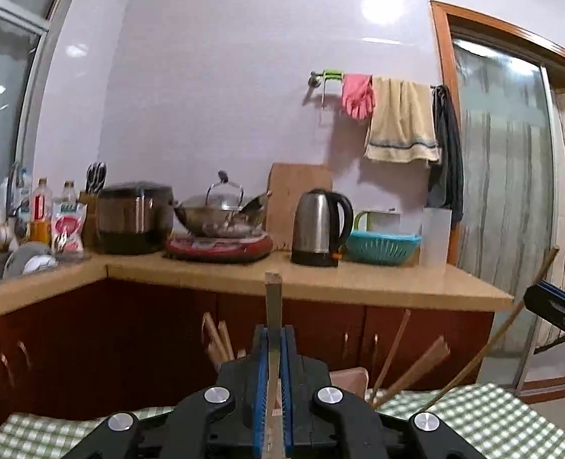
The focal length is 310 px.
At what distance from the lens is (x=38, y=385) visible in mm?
476

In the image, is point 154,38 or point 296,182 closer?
point 296,182

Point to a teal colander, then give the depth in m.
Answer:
[382, 247], 0.963 m

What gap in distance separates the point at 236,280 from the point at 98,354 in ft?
1.591

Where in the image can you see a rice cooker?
(134, 223)

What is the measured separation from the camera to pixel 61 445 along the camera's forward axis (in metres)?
0.292

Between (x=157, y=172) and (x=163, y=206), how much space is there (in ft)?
1.417

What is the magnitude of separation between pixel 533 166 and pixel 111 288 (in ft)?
6.852

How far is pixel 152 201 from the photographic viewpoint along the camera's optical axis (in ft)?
3.170

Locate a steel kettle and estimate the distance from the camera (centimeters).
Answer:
[321, 229], 91.1 centimeters

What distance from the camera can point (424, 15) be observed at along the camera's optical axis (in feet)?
3.768

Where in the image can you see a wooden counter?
(374, 281)

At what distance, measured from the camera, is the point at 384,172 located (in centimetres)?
121.8

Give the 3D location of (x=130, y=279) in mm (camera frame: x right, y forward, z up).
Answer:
(-420, 774, -130)

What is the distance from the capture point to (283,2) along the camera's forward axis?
1.238 m

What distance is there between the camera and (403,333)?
687mm

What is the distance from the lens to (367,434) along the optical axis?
0.187 feet

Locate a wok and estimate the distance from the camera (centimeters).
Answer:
(220, 211), 91.4 centimeters

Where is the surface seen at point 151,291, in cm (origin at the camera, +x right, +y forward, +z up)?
(-35.6, 77.6, -16.2)

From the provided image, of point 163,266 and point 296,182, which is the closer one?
point 163,266

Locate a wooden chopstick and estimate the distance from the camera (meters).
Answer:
(273, 306), 0.109 meters

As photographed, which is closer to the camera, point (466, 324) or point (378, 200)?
point (466, 324)

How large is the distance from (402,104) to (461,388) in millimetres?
1024
